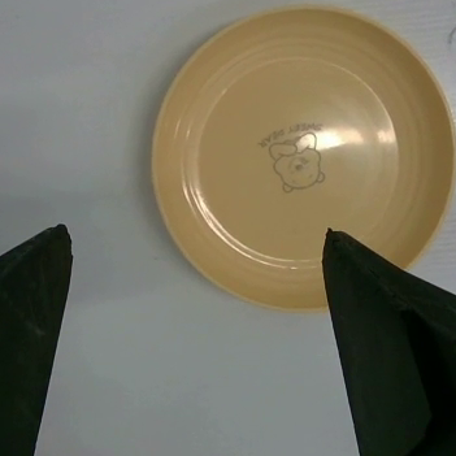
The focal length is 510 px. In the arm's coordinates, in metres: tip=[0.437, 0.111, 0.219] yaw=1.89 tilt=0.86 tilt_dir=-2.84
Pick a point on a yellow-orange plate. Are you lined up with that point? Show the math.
Yellow-orange plate: at (305, 122)
Spot straight below the gripper: (207, 204)
Offset right in the image: about 0.067 m
Offset up in the image: about 0.055 m
Image right, in the arm's axes = (cos(yaw), sin(yaw)) = (cos(1.89), sin(1.89)) = (-0.314, 0.949)
Image up, in the arm's axes = (-sin(yaw), cos(yaw)) = (-0.949, -0.314)
Move = offset right * image right + offset up * image up = 0.067 * (-0.314, 0.949) + 0.055 * (-0.949, -0.314) = (-0.073, 0.046) m
Target = tip + move = (0.437, 0.111) + (-0.073, 0.046) = (0.364, 0.157) m
Distance to move = sqrt((-0.073)^2 + 0.046^2) = 0.086 m
Lined up (within 0.02 m)? 0.086 >= 0.02, so no
